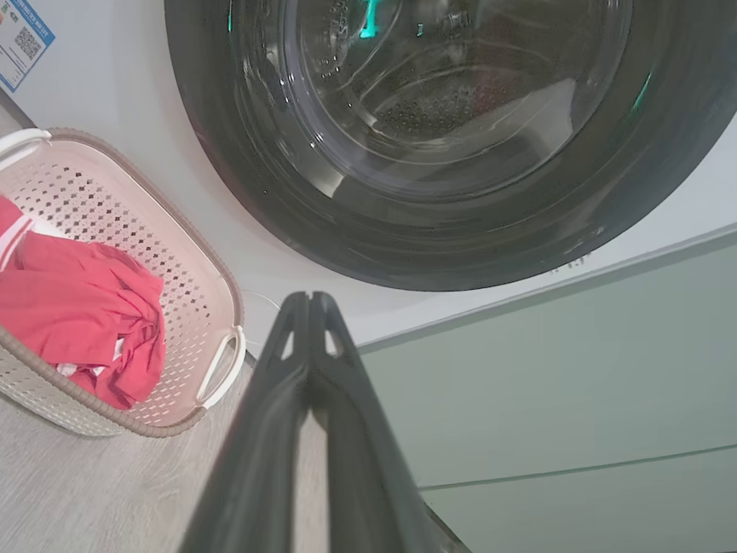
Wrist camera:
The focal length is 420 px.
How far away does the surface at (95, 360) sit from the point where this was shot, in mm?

387 mm.

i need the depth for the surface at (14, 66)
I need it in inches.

17.8 in.

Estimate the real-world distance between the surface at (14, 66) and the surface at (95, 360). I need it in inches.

14.9 in.

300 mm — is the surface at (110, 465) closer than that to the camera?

No.

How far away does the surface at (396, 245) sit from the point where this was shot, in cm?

49.2 cm.

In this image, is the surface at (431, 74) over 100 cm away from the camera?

No.

